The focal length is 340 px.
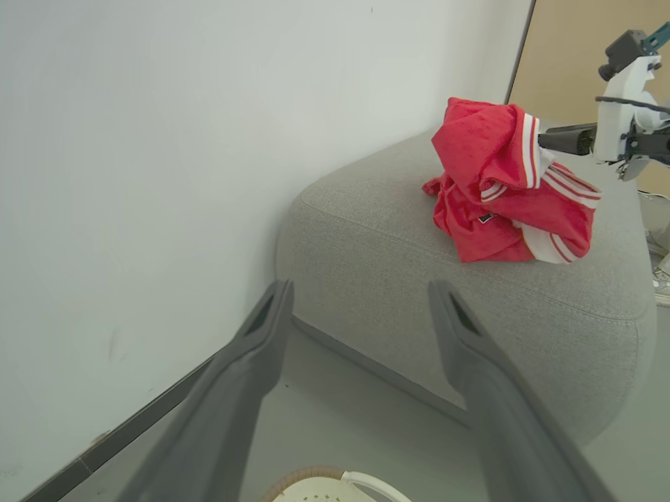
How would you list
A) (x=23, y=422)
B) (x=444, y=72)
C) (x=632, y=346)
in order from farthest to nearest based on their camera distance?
(x=444, y=72)
(x=23, y=422)
(x=632, y=346)

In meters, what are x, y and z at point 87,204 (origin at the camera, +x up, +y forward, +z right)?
(0.049, 0.374, -0.259)

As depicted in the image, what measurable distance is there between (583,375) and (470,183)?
252 millimetres

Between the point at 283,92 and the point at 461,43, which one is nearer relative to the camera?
the point at 283,92

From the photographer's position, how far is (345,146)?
69.0 cm

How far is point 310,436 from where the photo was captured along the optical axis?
55.0cm

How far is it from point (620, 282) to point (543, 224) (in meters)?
0.13

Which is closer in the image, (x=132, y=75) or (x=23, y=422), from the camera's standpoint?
(x=132, y=75)

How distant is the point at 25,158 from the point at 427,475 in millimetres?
620

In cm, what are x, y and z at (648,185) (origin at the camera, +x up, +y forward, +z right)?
(32.2, 149.4, 154.5)

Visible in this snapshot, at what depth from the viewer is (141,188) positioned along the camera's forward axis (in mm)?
412

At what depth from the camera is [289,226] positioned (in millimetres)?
555

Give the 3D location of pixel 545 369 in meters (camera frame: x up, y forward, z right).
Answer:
(-0.138, 0.372, 0.243)

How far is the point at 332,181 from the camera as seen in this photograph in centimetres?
56.9

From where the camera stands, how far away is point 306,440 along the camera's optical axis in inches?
21.42

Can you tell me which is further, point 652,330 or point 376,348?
point 376,348

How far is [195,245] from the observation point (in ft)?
1.65

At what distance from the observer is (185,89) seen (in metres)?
0.40

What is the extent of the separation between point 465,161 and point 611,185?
429 mm

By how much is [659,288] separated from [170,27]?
1.18m

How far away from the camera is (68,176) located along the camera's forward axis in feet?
1.15

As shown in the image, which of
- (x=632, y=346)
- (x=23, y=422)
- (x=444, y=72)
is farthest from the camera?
(x=444, y=72)

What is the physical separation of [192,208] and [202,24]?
0.732 ft
